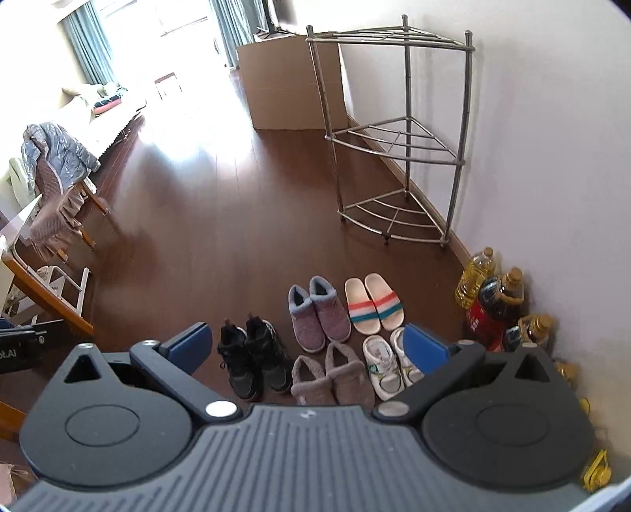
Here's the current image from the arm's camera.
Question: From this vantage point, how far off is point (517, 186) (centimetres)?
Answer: 63.6 cm

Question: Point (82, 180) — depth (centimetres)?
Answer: 158.7 cm

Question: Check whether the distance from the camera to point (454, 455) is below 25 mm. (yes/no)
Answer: no

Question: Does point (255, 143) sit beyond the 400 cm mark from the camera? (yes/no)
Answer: no

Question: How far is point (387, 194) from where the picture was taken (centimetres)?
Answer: 136.3 cm

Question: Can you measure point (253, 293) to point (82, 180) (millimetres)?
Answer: 1567 mm

